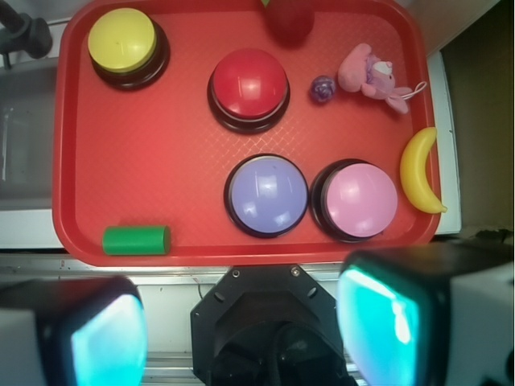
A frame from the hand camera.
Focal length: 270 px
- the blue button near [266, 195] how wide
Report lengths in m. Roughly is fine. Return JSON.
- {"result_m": 0.08}
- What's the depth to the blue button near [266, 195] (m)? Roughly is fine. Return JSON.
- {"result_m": 0.25}
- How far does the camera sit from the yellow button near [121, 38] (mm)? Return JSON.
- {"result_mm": 263}
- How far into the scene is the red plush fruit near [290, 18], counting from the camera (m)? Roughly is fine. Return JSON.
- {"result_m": 0.26}
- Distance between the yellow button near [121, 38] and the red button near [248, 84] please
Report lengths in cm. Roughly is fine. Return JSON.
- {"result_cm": 14}
